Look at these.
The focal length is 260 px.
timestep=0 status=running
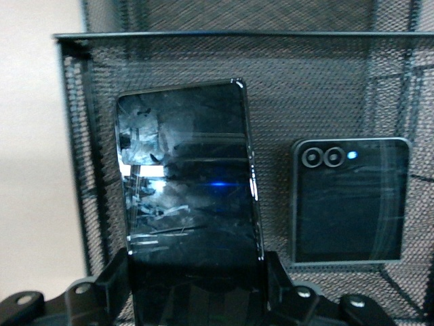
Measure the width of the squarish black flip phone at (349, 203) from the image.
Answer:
7.0cm
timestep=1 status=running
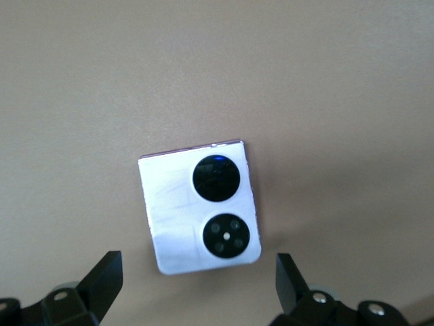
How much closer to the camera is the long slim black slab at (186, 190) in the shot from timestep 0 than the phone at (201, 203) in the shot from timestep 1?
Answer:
4.0cm
